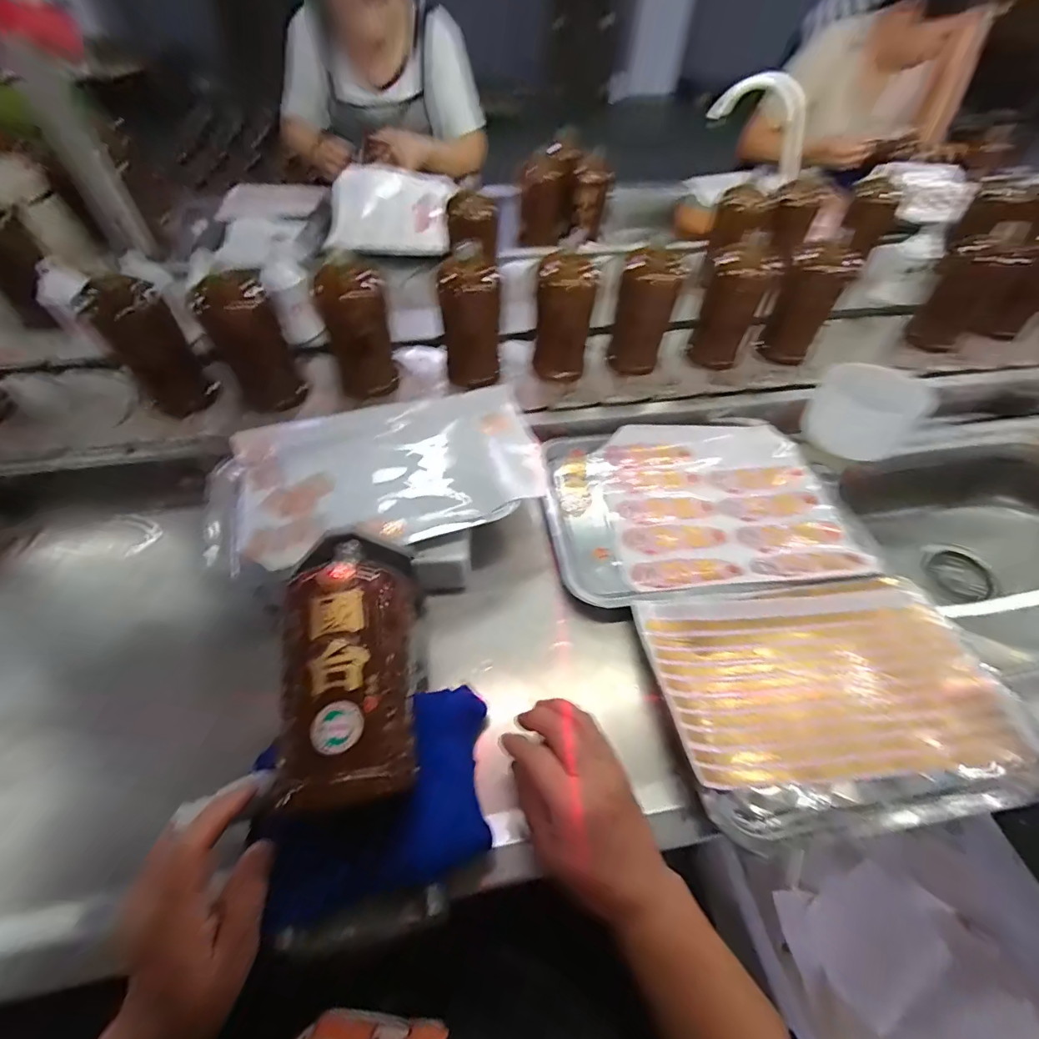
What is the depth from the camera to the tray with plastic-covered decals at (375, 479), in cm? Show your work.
Edge pixels: (206, 514), (537, 443)
True size parallel to the image plane ≈ 37.6 cm
Size in pixels = √((537 - 206)² + (514 - 443)²) = 339 px
Focal length ≈ 470 px
Distance = focal length · true size / size in pixels = 470 · 37.6 / 339 = 52.1 cm
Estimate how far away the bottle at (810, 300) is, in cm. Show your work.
Edge pixels: (845, 235), (765, 360)
True size parallel to the image plane ≈ 21.8 cm
Size in pixels = √((845 - 765)² + (360 - 235)²) = 148 px
Distance = focal length · true size / size in pixels = 470 · 21.8 / 148 = 69.2 cm
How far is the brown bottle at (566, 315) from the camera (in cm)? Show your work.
Edge pixels: (571, 250), (552, 382)
True size parallel to the image plane ≈ 18.1 cm
Size in pixels = √((571 - 552)² + (382 - 250)²) = 133 px
Distance = focal length · true size / size in pixels = 470 · 18.1 / 133 = 64.0 cm
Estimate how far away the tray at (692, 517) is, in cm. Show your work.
Edge pixels: (563, 585), (873, 546)
True size parallel to the image plane ≈ 37.6 cm
Size in pixels = √((873 - 563)² + (585 - 546)²) = 312 px
Distance = focal length · true size / size in pixels = 470 · 37.6 / 312 = 56.6 cm
